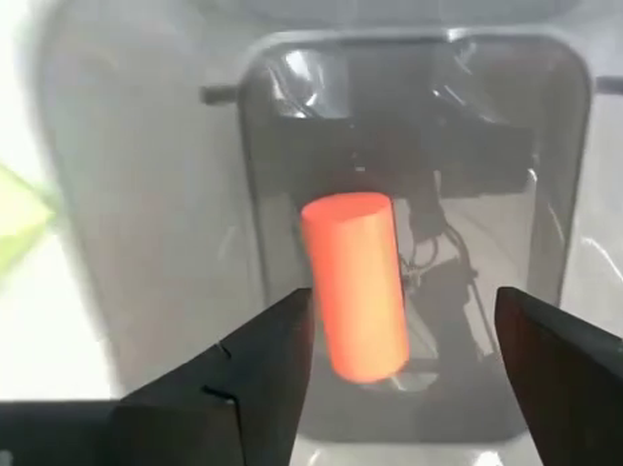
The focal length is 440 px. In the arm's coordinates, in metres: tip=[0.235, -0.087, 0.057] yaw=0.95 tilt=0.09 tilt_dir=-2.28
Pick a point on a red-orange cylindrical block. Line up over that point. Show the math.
Red-orange cylindrical block: at (366, 325)
Spot straight below the gripper: (415, 228)
Offset right in the image ≈ -0.015 m
Offset up in the image ≈ -0.017 m
Image right, in the arm's axes = (cos(yaw), sin(yaw)) = (cos(0.95), sin(0.95)) = (0.582, 0.813)
Image up, in the arm's axes = (-sin(yaw), cos(yaw)) = (-0.813, 0.582)
Move = offset right × image right + offset up × image up = -0.015 × (0.582, 0.813) + (-0.017) × (-0.813, 0.582) = (0.005, -0.022) m
New position = tip + move = (0.235, -0.087) + (0.005, -0.022) = (0.240, -0.109) m
Length of the move = √(0.005² + (-0.022)²) = 0.023 m
Lined up already (within 0.02 m)? 0.023 ≥ 0.02, so no
